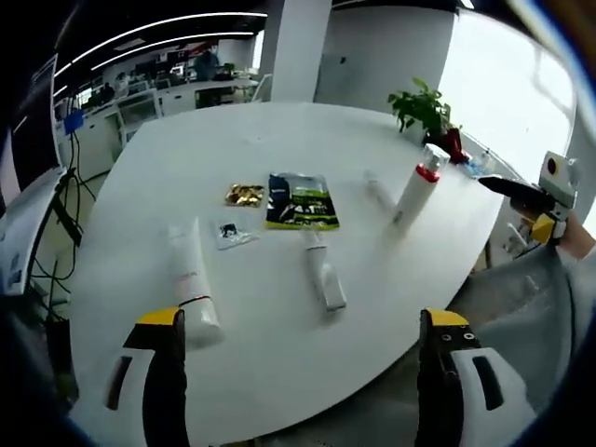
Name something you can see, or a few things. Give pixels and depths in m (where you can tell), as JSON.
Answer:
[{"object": "white tube", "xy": [188, 276], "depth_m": 0.193}, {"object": "gold packet", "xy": [245, 193], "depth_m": 0.350}, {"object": "green-and-black pouch", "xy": [300, 201], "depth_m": 0.350}, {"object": "potted plant", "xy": [425, 110], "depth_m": 0.705}, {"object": "small clear sachet", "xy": [232, 235]}, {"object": "red band", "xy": [427, 174]}]

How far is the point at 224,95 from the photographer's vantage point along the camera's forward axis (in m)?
2.742

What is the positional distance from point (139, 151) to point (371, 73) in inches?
121.21

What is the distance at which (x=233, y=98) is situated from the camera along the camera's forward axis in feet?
9.343

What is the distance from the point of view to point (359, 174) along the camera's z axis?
0.461 meters

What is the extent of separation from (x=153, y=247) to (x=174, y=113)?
7.145 ft

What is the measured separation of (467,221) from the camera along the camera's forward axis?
1.344ft

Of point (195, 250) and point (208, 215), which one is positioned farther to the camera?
point (208, 215)

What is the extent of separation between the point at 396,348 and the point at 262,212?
0.284 meters

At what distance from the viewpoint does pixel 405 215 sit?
30.4 centimetres

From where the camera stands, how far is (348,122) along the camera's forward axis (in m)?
0.833

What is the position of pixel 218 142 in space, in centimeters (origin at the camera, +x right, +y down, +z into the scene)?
(-24.0, -23.2, 49.8)

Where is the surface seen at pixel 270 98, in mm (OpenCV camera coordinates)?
(-447, -1784, 2380)

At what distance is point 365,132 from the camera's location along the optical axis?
2.469ft

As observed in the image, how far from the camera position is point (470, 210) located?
45.8 cm

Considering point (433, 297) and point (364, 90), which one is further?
point (364, 90)

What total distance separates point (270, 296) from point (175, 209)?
231mm

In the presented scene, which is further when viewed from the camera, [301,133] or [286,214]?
[301,133]
